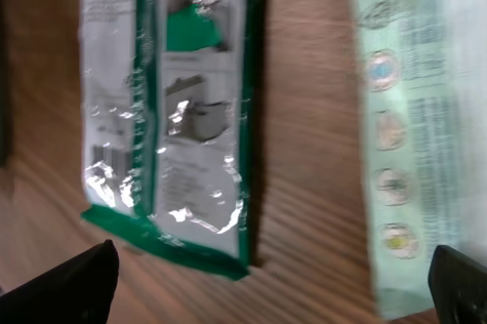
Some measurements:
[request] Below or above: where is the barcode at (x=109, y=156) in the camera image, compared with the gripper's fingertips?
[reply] The barcode at (x=109, y=156) appears above the gripper's fingertips in the camera image.
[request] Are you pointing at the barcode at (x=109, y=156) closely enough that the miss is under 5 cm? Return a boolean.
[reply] False
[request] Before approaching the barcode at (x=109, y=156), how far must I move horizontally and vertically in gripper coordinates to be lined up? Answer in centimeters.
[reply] The alignment correction needed for the barcode at (x=109, y=156) in the end effector's frame is 10.7 cm to the left and 2.8 cm down.
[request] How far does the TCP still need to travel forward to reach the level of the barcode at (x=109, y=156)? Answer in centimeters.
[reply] Projected onto the approach axis, the distance from the fingertips to the barcode at (x=109, y=156) comes to 11.8 cm.
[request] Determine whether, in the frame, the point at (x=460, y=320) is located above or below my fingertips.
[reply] The point at (x=460, y=320) appears below the fingertips in the frame.
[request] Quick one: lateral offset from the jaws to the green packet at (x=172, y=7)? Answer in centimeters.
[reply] Lining my fingers up with the green packet at (x=172, y=7) takes a sideways move of 5.4 cm to the left.
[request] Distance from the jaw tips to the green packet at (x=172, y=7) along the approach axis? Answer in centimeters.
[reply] For the fingertips to be even with the green packet at (x=172, y=7), the arm must advance 11.5 cm.
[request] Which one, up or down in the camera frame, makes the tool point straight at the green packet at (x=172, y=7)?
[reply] In image space, the end effector points at the green packet at (x=172, y=7) after moving up.
